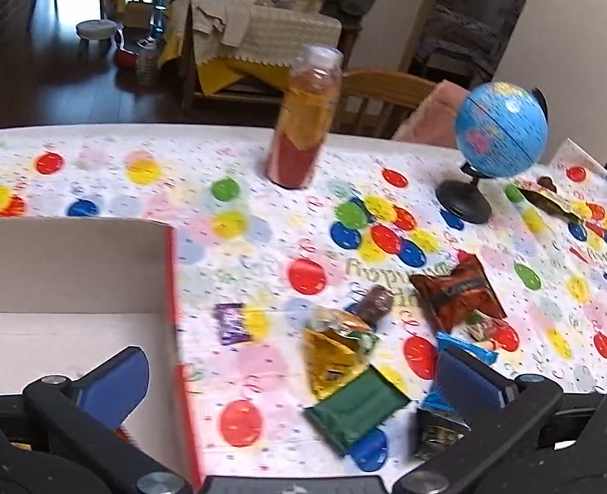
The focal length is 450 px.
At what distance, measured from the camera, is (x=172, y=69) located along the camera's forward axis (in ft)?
7.444

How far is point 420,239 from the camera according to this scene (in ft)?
1.896

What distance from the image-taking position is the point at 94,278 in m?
0.343

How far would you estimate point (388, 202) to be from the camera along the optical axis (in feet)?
2.030

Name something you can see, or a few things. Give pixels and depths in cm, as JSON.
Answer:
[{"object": "box", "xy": [15, 263], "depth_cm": 31.0}]

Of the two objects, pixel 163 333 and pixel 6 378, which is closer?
pixel 6 378

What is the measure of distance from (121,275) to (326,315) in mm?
184

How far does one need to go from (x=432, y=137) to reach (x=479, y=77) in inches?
98.63

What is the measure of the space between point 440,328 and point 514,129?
280 millimetres

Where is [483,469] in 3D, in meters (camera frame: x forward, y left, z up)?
(0.062, -0.029, -0.036)

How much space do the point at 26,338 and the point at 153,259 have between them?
0.454 ft

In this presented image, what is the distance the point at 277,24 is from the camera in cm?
183.6

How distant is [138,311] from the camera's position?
0.382 metres

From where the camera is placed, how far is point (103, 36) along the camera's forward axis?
2418 millimetres

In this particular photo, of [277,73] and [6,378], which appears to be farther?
[277,73]

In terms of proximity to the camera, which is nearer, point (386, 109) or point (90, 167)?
point (90, 167)

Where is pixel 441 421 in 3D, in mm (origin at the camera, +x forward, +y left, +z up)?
(361, -121, -152)

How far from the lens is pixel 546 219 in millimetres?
708
